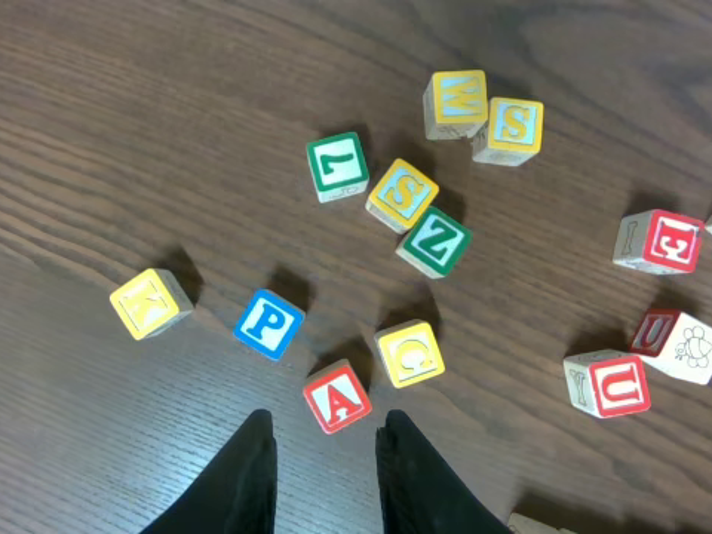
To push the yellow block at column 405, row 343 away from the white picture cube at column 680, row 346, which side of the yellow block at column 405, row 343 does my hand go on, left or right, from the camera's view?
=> right
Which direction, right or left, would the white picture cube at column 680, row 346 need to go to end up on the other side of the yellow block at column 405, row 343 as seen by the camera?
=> left
